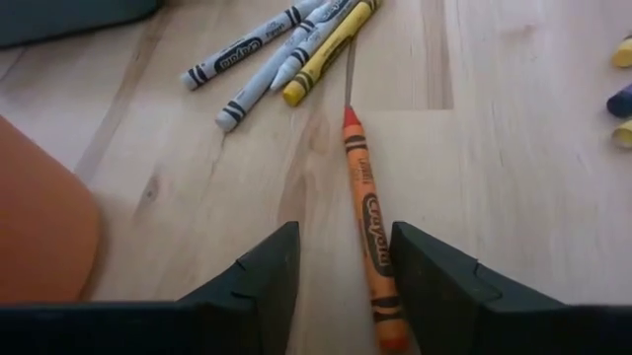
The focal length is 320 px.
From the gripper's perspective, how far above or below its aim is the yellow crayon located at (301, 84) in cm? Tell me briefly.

Approximately 4.7 centimeters up.

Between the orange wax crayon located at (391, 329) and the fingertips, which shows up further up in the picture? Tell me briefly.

The fingertips are further up in the picture.

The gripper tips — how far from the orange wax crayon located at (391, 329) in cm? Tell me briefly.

I estimate 3.2 centimeters.

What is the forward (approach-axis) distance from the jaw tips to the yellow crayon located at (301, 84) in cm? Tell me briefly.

About 5.4 centimeters along the axis.

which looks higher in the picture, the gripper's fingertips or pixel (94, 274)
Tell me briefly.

The gripper's fingertips are higher in the picture.

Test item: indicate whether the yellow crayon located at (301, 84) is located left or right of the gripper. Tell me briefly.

Left, as far as I can tell.

